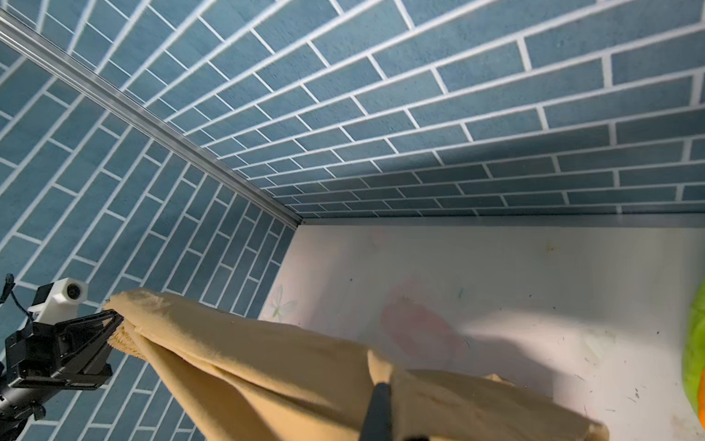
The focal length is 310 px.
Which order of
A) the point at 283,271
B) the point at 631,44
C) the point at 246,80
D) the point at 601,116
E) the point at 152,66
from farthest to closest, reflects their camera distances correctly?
the point at 283,271, the point at 152,66, the point at 246,80, the point at 601,116, the point at 631,44

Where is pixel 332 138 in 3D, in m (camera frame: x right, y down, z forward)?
(-0.030, -0.126, 0.524)

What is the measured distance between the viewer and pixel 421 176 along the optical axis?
0.52 meters

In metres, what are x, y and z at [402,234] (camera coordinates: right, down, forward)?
(0.109, 0.028, 0.655)

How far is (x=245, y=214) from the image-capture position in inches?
33.56

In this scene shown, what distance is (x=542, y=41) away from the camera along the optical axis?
0.26 m

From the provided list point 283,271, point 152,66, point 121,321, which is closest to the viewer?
point 121,321

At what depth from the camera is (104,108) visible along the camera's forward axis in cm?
65.8

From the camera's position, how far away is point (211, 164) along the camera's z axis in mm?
782

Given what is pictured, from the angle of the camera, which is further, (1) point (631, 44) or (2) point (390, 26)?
(2) point (390, 26)

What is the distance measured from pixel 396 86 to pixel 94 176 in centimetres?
60.7

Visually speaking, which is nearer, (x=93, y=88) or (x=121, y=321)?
(x=121, y=321)

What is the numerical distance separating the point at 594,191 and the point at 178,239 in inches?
31.61

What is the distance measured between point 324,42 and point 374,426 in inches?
14.62

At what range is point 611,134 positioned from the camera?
30.9 cm

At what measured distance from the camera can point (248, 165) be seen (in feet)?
2.45

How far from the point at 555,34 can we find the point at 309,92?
30.4cm

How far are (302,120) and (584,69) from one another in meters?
0.38

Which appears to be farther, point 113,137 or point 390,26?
point 113,137

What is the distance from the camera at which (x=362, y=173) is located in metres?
0.58

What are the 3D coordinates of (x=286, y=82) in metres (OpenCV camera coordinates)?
(-0.089, -0.180, 0.448)

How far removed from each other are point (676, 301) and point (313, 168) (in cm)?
58.7

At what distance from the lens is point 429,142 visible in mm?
441
